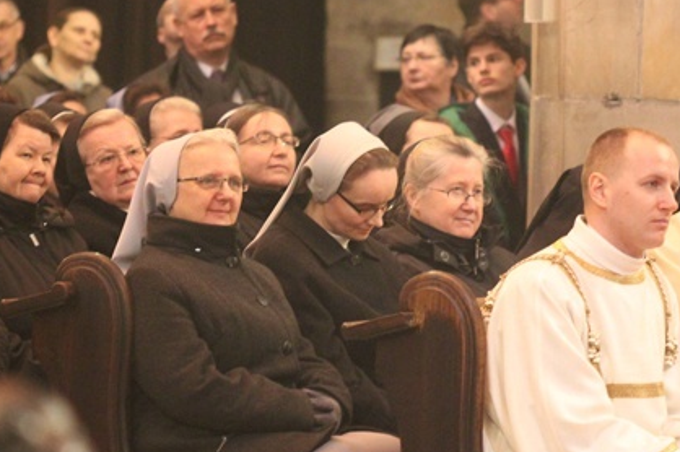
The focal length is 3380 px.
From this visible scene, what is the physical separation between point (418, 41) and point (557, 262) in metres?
8.31

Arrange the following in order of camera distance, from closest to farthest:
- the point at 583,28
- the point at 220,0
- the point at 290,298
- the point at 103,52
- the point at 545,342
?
the point at 545,342 < the point at 290,298 < the point at 583,28 < the point at 220,0 < the point at 103,52

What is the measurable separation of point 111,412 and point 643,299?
1576 millimetres

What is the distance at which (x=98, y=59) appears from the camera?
73.2 ft

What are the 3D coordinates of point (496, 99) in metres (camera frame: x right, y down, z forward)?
(0.78, -0.62, 16.69)

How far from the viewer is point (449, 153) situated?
11822 millimetres

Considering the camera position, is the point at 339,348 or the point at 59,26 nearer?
the point at 339,348

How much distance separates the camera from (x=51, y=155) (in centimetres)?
1224

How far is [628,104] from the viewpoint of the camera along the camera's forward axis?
48.1ft

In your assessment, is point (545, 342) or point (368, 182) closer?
point (545, 342)

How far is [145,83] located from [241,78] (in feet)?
4.37

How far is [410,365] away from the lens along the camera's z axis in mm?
9462

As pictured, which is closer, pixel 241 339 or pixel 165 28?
pixel 241 339

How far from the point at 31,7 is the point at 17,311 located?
42.2ft

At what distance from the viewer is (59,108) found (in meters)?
14.9

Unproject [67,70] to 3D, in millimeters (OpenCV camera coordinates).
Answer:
(-1515, -864, 18816)

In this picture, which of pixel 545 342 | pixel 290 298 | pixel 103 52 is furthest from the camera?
pixel 103 52

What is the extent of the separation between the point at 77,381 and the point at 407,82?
8256 millimetres

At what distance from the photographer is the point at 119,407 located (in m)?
9.51

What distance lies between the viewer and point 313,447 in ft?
31.7

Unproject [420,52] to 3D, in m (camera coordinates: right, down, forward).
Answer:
(0.42, -0.91, 17.71)

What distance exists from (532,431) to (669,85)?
218 inches

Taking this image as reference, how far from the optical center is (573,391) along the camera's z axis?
9.21m
